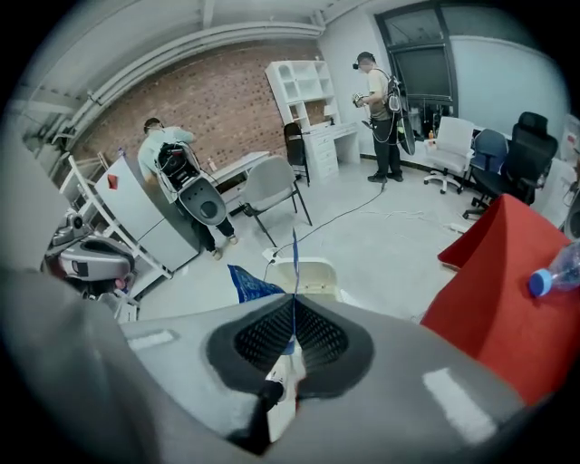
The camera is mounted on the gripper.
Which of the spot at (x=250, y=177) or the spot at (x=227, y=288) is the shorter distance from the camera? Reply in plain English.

The spot at (x=250, y=177) is nearer.

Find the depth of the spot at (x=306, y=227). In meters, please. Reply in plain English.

About 1.41m.

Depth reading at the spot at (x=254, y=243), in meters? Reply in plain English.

It's 1.47m away.

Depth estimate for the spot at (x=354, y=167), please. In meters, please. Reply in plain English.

The camera is 2.16m from the spot at (x=354, y=167).

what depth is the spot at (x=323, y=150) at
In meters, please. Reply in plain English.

1.76m.

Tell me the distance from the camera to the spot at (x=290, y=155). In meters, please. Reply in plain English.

Around 2.03m.

